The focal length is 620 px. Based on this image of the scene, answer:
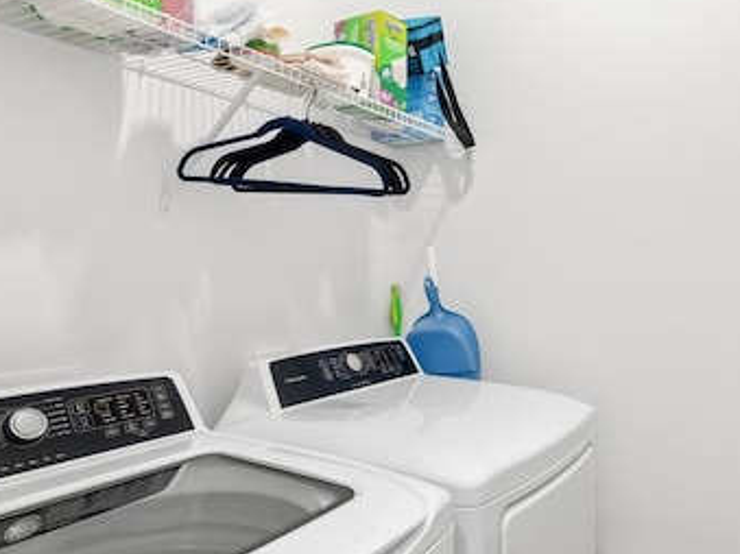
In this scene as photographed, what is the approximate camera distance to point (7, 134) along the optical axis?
1.33 metres

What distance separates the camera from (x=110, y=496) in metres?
1.08

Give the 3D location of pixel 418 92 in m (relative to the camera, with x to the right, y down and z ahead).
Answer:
(0.17, -0.58, 1.99)

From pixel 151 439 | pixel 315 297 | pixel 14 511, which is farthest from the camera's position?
pixel 315 297

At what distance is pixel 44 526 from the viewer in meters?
0.98

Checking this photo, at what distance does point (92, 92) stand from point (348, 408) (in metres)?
0.87

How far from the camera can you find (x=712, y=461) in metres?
1.61

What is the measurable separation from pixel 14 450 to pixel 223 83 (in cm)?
94

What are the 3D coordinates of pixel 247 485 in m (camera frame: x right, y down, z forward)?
(-0.20, 0.36, 1.13)

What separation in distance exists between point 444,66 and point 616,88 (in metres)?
0.54

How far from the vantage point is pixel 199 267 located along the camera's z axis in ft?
5.43

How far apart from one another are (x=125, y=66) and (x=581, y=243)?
128 centimetres

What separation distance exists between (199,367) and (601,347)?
1.13m

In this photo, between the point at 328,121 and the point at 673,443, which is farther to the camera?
the point at 328,121

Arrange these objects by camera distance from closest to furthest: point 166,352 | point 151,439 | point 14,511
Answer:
point 14,511
point 151,439
point 166,352

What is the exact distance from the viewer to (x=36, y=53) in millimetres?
1369

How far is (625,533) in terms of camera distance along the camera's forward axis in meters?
1.77

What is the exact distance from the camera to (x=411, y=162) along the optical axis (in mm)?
2235

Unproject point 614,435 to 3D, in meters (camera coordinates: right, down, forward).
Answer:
(0.75, 0.49, 1.79)

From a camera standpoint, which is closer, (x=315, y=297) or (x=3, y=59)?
(x=3, y=59)

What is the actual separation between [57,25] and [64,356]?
63 cm

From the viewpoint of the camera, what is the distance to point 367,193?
1638 mm

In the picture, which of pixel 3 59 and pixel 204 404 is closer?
pixel 3 59
